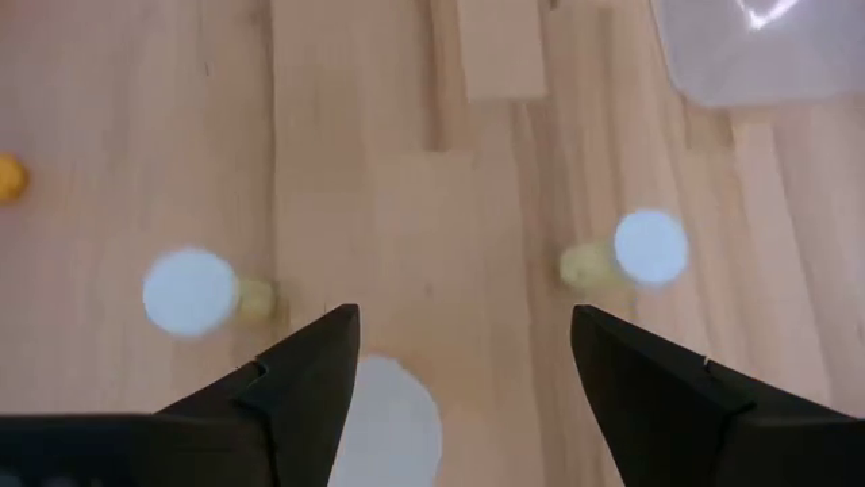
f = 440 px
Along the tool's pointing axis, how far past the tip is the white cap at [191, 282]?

Approximately 2.5 centimeters

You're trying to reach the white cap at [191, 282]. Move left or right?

Left

